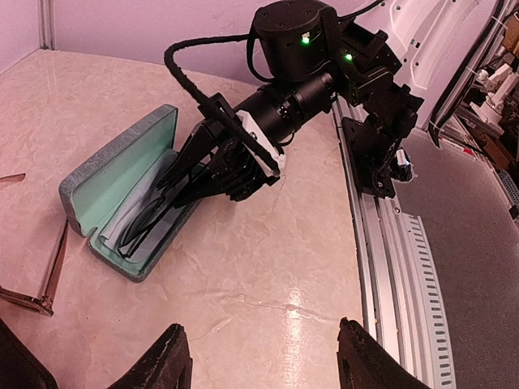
I need to line up with the case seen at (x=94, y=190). How far sideways? In mm, please.
It's 145 mm to the left.

Along the approach direction, how far is the case past the fingertips? In mm, please.
Roughly 139 mm ahead of the tips.

